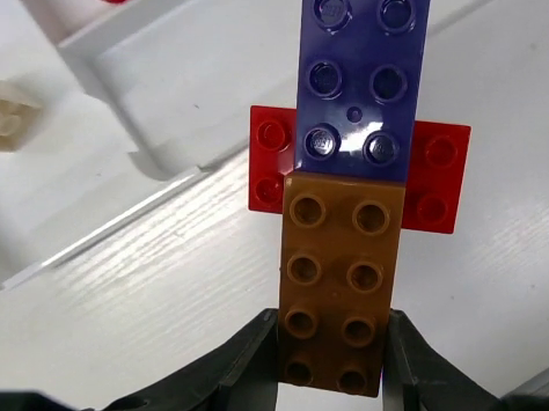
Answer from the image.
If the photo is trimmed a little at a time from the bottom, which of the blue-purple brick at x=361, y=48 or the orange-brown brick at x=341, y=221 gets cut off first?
the orange-brown brick
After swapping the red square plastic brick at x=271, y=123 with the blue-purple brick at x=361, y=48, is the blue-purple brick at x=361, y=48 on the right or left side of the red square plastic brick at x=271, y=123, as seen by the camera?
left
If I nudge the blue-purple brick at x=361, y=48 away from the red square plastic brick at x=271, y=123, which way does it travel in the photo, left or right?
right
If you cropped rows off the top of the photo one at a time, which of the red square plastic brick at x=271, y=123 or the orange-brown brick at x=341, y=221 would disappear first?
the red square plastic brick
